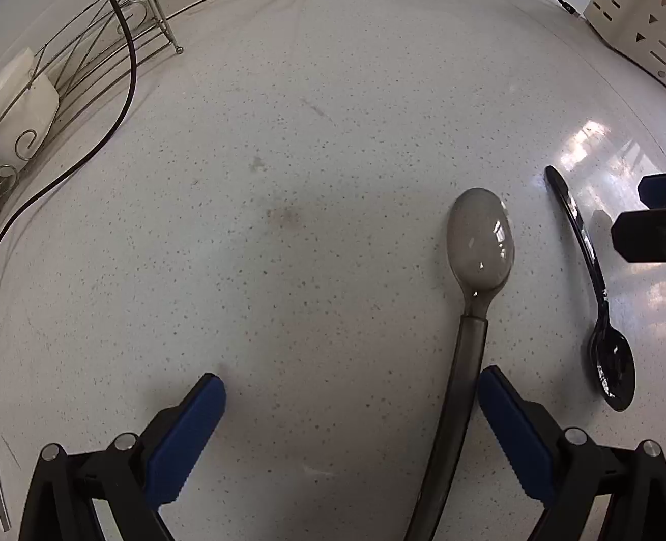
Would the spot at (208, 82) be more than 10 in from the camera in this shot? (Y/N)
N.
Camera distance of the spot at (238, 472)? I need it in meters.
0.106 m from the camera.
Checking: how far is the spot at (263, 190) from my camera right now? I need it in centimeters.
Roughly 13.7 cm from the viewpoint.
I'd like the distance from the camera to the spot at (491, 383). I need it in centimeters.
Roughly 9.6 cm from the viewpoint.
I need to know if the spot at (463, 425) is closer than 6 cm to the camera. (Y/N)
N.
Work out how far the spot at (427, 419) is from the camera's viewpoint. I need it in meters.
Somewhere near 0.108 m.
